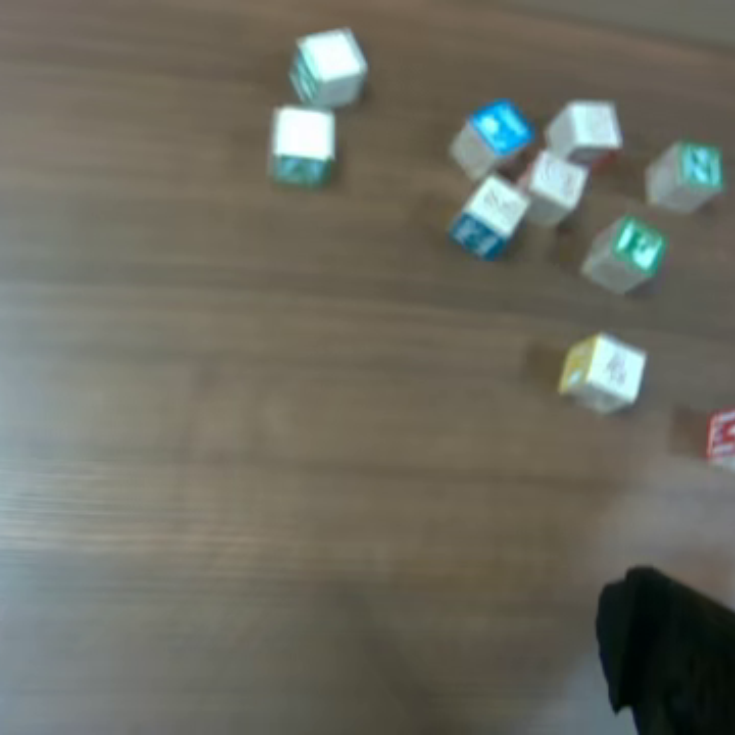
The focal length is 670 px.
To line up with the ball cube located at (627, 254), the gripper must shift right.
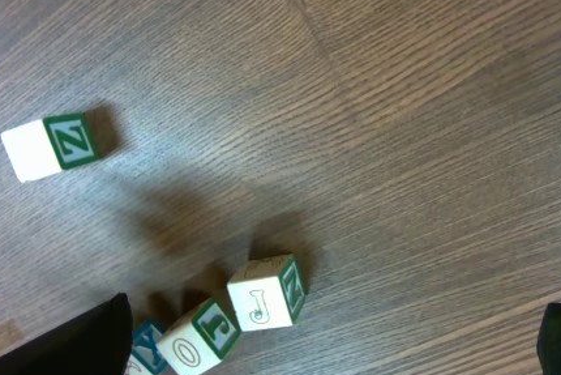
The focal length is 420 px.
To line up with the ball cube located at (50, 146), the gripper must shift left.
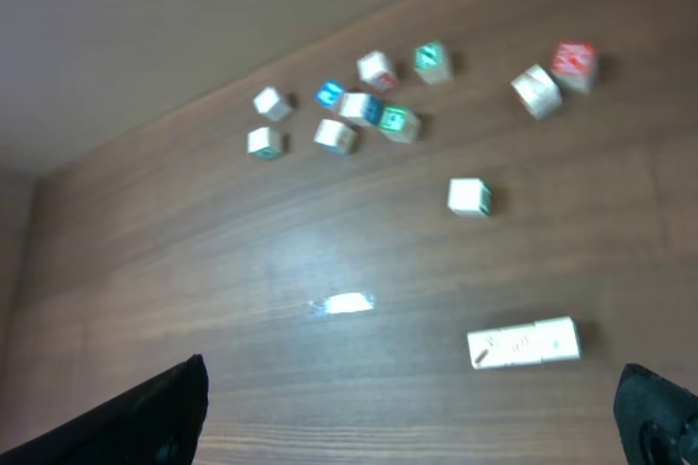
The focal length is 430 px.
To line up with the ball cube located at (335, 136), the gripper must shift left.
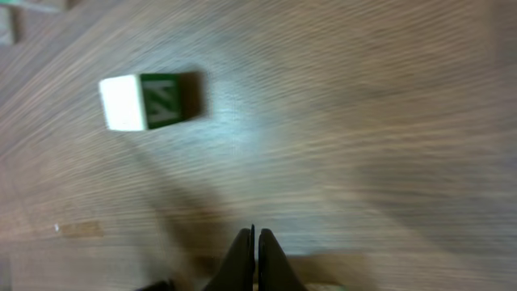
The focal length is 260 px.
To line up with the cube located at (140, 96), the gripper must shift left.
